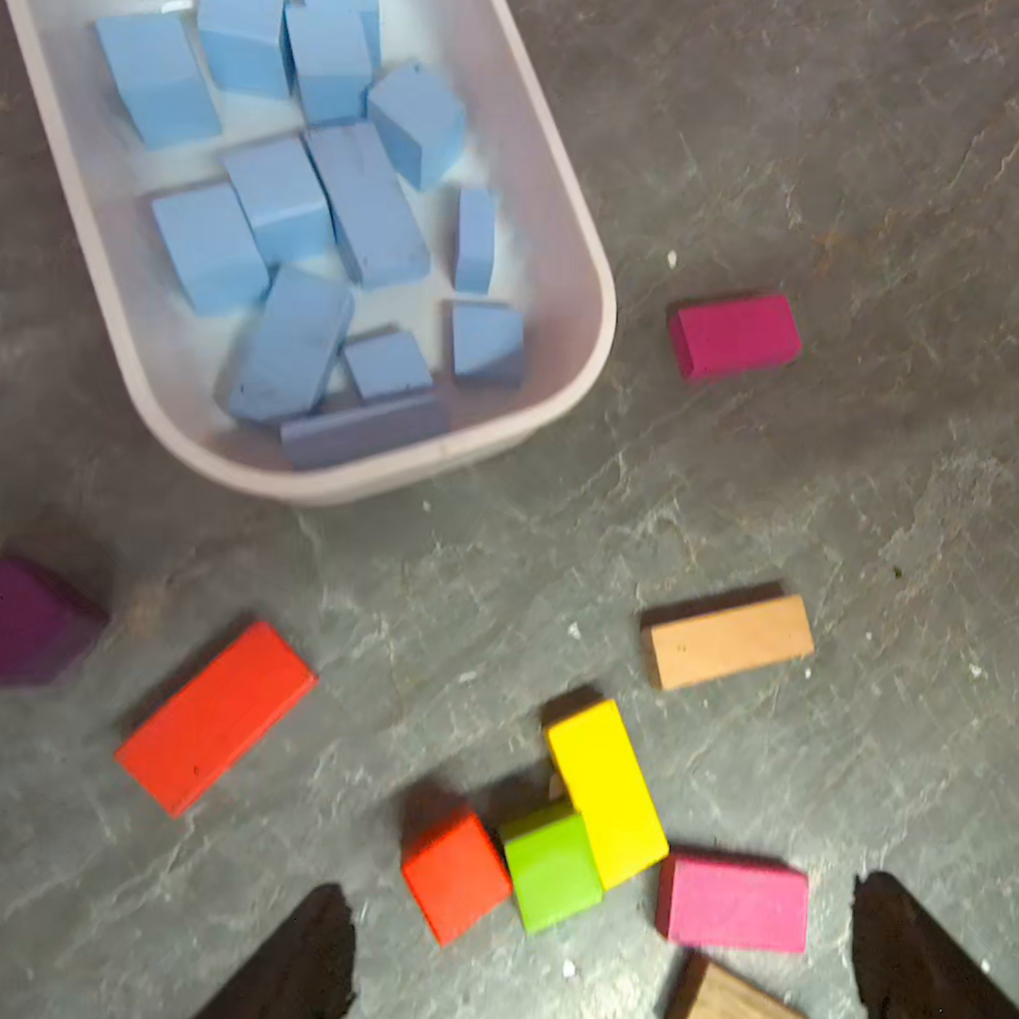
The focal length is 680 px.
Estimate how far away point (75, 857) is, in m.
0.230
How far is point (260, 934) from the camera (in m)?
0.239
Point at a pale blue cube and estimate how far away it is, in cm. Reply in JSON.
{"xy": [414, 105], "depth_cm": 28.6}
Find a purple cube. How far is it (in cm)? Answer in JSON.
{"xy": [21, 623], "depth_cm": 21.5}
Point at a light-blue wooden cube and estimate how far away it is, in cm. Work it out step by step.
Pixel: (147, 43)
Opposite edges: (118, 92), (197, 63)
Apparent span = sqrt((197 - 118)**2 + (92 - 63)**2) = 84 px
True span ~ 3.0 cm
Distance = focal length * true span / apparent span = 680 * 3.0 / 84 = 24.3 cm
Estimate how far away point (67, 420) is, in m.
0.256
